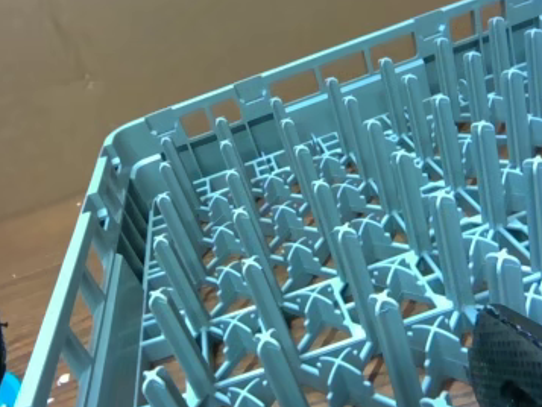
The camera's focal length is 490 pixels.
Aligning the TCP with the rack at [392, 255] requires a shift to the right.
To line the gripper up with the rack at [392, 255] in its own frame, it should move 4 inches right and 6 inches down.
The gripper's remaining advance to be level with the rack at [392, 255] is 9 inches.
